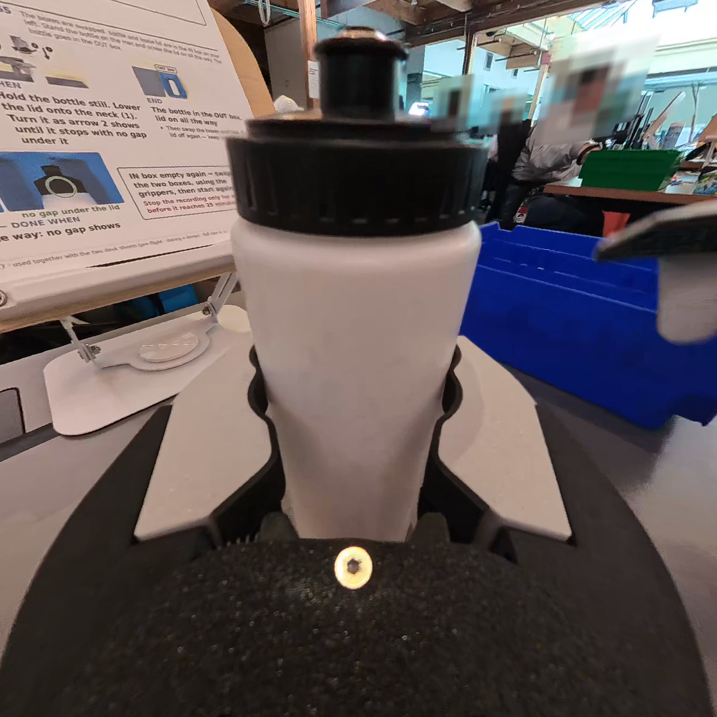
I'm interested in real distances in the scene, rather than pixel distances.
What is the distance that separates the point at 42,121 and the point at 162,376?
8.39 inches

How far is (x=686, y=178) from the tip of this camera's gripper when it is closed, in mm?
2204

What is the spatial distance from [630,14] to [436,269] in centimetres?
825.0

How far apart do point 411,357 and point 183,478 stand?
6.1cm

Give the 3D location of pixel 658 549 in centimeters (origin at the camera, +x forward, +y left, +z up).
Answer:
(18.2, -18.2, -11.6)

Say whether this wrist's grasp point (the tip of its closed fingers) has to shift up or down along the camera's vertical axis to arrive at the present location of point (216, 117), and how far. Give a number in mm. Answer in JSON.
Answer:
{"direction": "up", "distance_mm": 211}

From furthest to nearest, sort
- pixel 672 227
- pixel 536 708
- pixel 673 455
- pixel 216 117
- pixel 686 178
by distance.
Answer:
pixel 686 178, pixel 216 117, pixel 673 455, pixel 672 227, pixel 536 708

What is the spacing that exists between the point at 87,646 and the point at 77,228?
258mm

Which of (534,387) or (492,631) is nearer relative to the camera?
(492,631)

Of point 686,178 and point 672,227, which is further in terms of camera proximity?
point 686,178

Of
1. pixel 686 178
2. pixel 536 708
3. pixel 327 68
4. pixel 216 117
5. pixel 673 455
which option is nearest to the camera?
pixel 536 708

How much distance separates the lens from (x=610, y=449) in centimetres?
24.1

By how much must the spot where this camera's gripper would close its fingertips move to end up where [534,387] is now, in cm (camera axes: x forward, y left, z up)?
(16.2, -18.0, -3.9)

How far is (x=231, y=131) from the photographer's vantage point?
0.283m

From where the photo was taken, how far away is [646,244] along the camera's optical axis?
114 millimetres

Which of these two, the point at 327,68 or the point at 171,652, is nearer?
the point at 171,652

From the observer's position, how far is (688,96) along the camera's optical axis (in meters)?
3.243

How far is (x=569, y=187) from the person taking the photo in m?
1.295

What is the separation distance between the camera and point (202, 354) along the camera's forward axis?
34.9 cm

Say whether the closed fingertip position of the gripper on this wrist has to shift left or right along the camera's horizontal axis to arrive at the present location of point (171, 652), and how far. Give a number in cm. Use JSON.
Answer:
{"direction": "left", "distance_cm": 2.4}

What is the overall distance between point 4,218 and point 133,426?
16.9cm

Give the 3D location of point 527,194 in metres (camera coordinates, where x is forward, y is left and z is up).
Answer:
(1.806, -1.012, 0.983)

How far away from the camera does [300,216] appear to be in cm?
6.2

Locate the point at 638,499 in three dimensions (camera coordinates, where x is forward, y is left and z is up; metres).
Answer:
(0.207, -0.193, -0.097)

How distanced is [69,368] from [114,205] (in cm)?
21.6

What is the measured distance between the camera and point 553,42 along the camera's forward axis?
497.9 centimetres

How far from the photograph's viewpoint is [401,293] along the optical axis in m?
0.068
